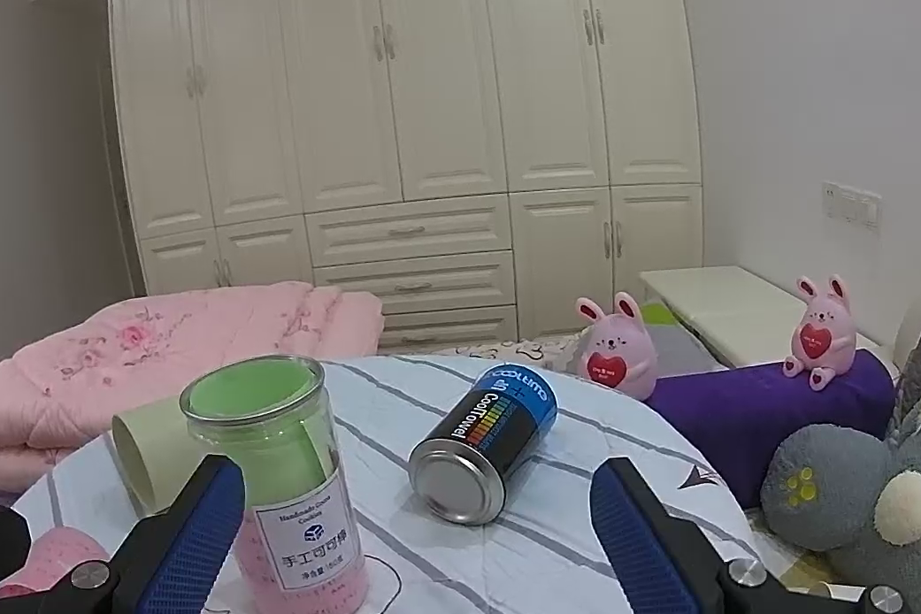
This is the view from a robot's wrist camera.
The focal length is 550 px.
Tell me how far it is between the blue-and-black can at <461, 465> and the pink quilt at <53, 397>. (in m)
0.984
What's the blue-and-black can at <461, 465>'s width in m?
0.053
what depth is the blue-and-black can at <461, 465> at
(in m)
0.306
